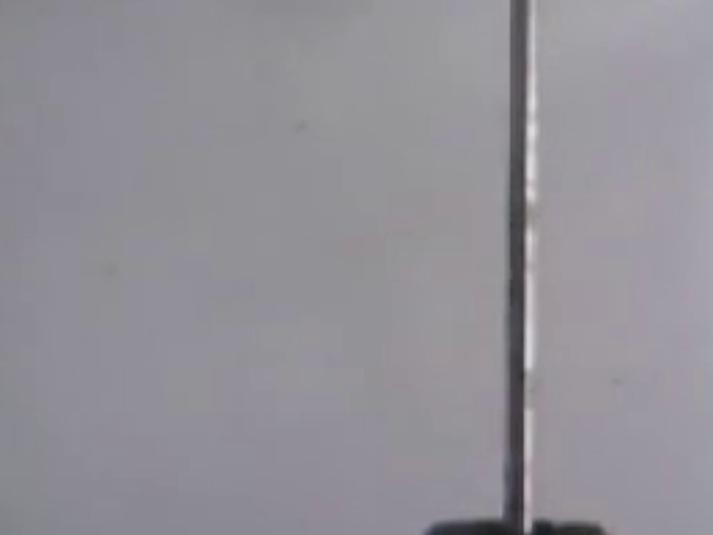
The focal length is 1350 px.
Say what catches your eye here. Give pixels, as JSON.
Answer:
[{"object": "metal skewer", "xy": [519, 160]}]

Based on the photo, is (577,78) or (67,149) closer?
(67,149)

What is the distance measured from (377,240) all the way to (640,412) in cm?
4.1

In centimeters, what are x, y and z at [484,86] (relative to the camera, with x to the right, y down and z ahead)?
(1.5, -2.2, 16.3)

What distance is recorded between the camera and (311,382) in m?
0.151

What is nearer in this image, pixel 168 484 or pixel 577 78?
pixel 168 484

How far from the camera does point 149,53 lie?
0.149 metres

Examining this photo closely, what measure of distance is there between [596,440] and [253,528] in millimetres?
44

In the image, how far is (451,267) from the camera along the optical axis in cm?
15.9

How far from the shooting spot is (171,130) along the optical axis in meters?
0.148

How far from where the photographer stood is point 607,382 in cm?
16.5

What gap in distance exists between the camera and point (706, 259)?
0.565 ft

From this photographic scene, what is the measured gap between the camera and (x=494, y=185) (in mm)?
162

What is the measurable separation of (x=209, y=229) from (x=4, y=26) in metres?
0.029

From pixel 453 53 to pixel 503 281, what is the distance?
2.8cm

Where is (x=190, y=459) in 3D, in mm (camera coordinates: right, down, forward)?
(-17, 20, 145)

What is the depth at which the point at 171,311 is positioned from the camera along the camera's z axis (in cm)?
14.6
